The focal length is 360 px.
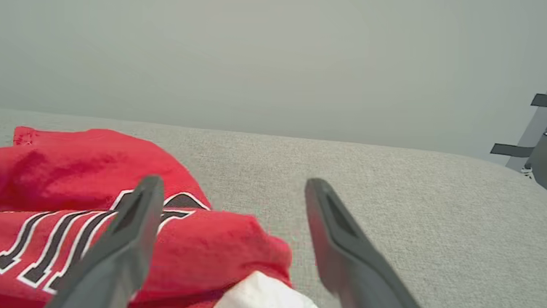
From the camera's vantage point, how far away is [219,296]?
201 mm

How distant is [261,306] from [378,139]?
523 millimetres

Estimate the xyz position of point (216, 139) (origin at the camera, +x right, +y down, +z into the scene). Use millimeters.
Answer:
(-66, -16, 410)

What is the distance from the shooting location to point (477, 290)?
0.267 meters

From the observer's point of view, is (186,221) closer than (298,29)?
Yes

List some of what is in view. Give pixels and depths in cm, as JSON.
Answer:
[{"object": "pale wall", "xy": [222, 3], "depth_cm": 53.8}]

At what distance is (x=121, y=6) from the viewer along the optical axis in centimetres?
54.4

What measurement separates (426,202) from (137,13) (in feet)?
1.613

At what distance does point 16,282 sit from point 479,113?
661 millimetres

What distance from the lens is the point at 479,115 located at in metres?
0.623

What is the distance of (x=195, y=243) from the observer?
186 mm

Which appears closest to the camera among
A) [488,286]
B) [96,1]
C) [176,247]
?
[176,247]

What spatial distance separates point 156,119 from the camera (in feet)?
2.130

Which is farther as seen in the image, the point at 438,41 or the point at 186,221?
the point at 438,41

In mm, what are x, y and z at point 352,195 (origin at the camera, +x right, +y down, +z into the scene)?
(71, 38, 341)

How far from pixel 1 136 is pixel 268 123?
1.354 ft

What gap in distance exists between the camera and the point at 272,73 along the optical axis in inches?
23.40

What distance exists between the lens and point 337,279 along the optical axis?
8.5 cm
